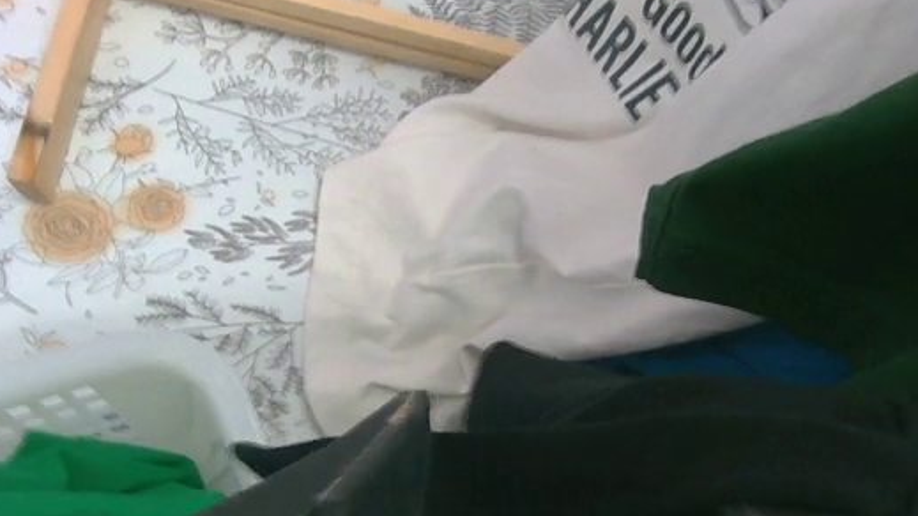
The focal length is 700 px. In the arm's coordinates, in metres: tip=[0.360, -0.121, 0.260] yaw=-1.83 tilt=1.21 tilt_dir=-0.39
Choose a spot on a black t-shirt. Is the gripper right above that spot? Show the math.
Black t-shirt: at (696, 442)
Where the gripper would land: (389, 489)
Error right in the picture ≈ 0.013 m
Error up in the picture ≈ -0.012 m (measured parallel to the ground, though from here the point appears above the landing spot)
Picture right, in the arm's axes = (cos(yaw), sin(yaw)) = (cos(-1.83), sin(-1.83)) = (-0.256, -0.967)
Picture up, in the arm's axes = (-sin(yaw), cos(yaw)) = (0.967, -0.256)
Move = error right · picture right + error up · picture up = 0.013 · (-0.256, -0.967) + (-0.012) · (0.967, -0.256) = (-0.015, -0.009) m
Goal = tip + move = (0.360, -0.121) + (-0.015, -0.009) = (0.345, -0.130) m
Length of the move = √((-0.015)² + (-0.009)²) = 0.017 m
Lined up (within 0.02 m)? 0.017 < 0.02, so yes
